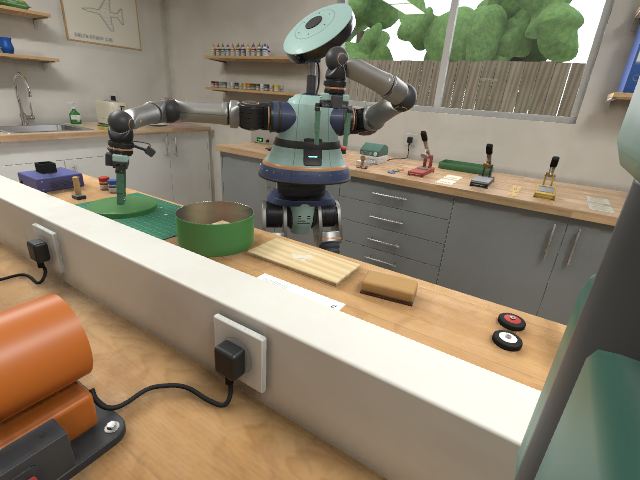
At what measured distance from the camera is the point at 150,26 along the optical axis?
131.29 inches

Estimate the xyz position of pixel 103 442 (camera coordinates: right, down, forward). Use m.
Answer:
(-0.239, 0.224, 0.397)

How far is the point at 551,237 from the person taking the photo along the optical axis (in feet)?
5.260

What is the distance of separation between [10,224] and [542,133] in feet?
8.006

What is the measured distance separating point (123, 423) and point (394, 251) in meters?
1.805

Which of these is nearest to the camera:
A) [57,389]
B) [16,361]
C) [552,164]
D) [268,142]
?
[16,361]

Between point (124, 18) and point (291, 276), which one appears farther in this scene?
point (124, 18)

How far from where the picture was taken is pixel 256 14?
2.883 meters

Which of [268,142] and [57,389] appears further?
[268,142]

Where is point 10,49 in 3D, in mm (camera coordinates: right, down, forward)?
(-2095, -1290, 2429)

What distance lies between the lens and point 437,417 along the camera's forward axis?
0.330 meters

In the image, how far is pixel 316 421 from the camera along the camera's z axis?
424 mm

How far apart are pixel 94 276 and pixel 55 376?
12.19 inches

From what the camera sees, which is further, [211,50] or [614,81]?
[211,50]

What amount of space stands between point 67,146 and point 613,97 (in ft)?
10.667

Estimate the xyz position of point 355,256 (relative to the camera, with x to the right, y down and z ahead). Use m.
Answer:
(0.222, 0.103, 2.248)

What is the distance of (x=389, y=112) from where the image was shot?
1.249m

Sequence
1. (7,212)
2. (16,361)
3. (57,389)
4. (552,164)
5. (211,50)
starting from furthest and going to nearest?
1. (211,50)
2. (552,164)
3. (7,212)
4. (57,389)
5. (16,361)

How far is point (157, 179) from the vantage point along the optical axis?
314.9 cm

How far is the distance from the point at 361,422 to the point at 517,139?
226.6cm

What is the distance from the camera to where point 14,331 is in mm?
350

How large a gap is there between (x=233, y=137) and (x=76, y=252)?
294.2 cm

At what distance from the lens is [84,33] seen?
9.506 ft
